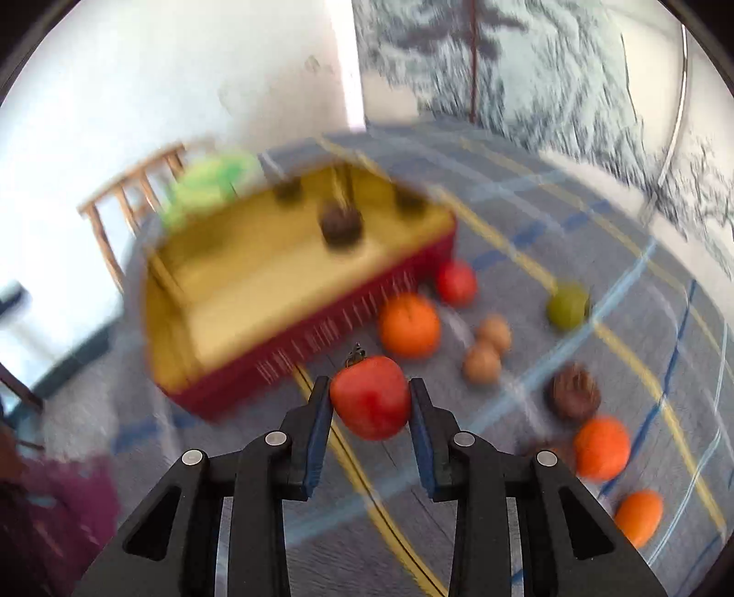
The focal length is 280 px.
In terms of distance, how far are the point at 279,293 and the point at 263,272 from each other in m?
0.04

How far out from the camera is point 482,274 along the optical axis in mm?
223

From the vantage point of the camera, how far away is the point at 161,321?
0.18 m

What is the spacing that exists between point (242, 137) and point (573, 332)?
109.0 cm

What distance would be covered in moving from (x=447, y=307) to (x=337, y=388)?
12.8cm

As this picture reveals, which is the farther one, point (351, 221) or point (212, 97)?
point (212, 97)

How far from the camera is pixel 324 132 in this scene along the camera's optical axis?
0.96 m

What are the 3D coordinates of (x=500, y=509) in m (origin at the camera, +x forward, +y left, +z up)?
(0.046, -0.029, -0.044)

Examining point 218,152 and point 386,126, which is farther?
point 218,152

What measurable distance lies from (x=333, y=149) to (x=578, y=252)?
41.2 centimetres

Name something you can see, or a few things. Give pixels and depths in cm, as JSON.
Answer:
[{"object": "dark fruit", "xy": [573, 391], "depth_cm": 13.2}, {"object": "tin", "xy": [320, 340], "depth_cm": 17.6}, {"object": "green fruit", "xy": [568, 305], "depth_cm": 16.4}, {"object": "red fruit", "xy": [370, 404], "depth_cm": 9.6}]

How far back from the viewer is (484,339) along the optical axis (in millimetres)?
166

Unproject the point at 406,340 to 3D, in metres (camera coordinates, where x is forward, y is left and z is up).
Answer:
(0.167, -0.023, -0.018)

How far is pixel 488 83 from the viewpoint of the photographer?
47.3 centimetres

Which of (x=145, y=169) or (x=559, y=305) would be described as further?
(x=145, y=169)

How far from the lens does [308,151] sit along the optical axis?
0.43 meters

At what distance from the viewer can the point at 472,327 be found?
19.1 centimetres

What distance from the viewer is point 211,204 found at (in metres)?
0.28
